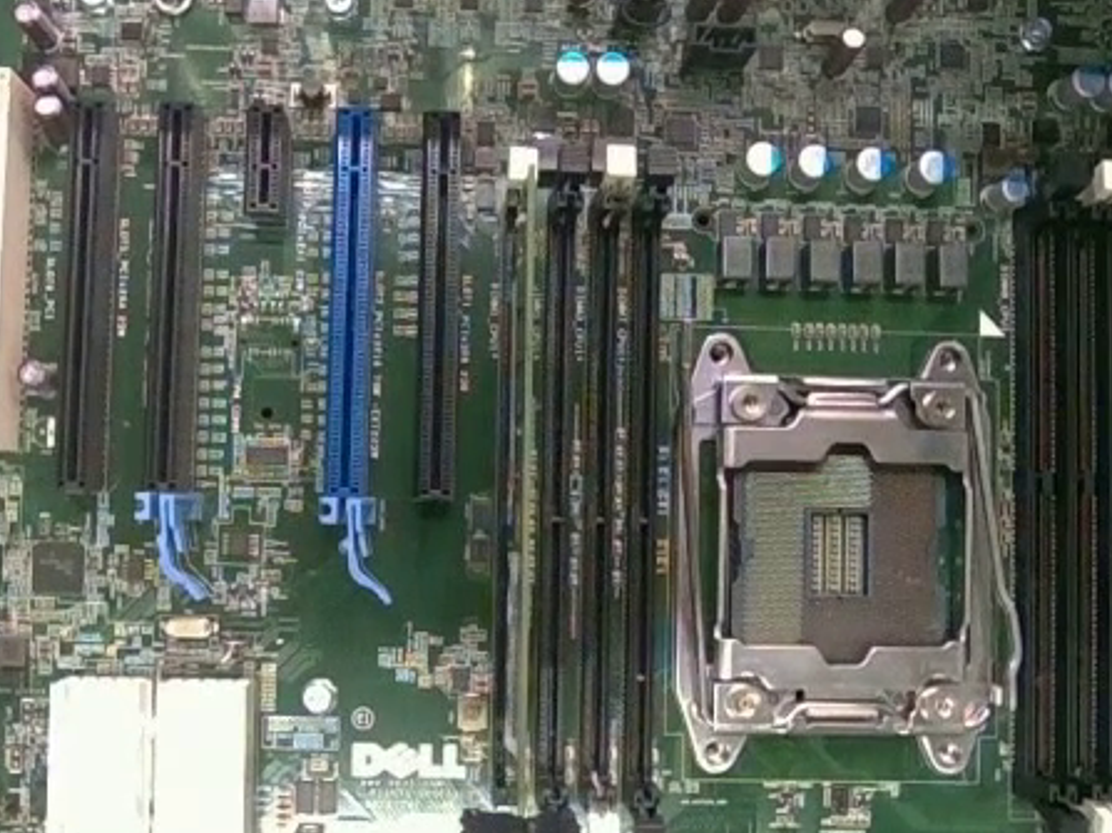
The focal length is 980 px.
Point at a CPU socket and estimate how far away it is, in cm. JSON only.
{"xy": [852, 612], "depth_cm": 23.1}
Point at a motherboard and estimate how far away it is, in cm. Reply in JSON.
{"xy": [513, 376], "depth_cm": 23.2}
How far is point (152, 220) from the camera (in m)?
0.232
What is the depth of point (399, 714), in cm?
22.9
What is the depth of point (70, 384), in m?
0.227
